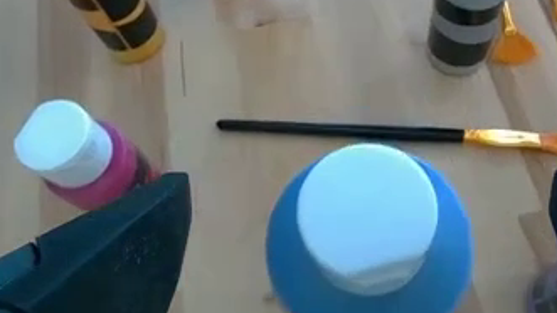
In which direction and by how much should the end effector translate sideways to align with the brush at column 492, row 137?
=> right by 6.9 cm
Measured only along the gripper's pointing direction, how far away from the fingertips is the brush at column 492, row 137?
=> roughly 15.7 cm
how far left-right is the white cap at column 367, row 199 relative to the hand
=> left by 0.4 cm
